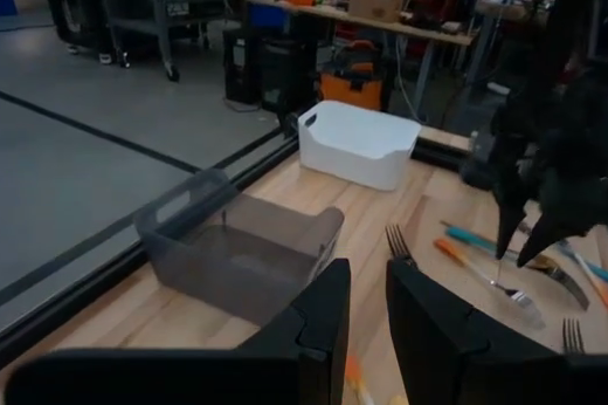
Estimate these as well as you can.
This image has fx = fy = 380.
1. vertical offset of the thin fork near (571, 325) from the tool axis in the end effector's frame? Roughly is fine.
Shift 22 centimetres down to line up.
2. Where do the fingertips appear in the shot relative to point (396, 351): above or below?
In the shot, the fingertips are above point (396, 351).
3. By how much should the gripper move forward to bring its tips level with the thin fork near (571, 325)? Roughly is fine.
27 centimetres.
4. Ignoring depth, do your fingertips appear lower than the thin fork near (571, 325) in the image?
No.
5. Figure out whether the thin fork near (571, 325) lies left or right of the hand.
From what I can see, right.
